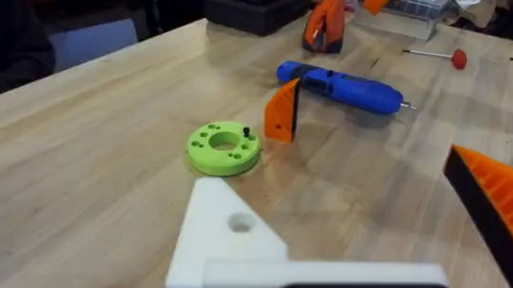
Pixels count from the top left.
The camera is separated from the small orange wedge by 437 mm.
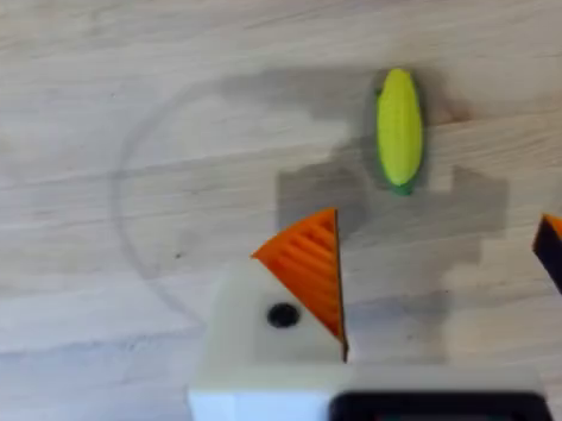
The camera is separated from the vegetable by 314 mm.
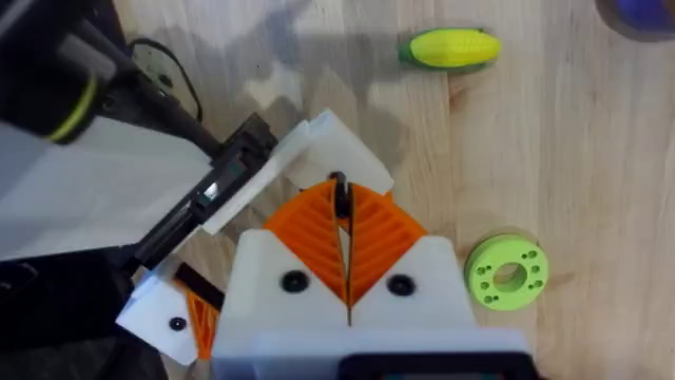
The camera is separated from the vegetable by 335 mm.
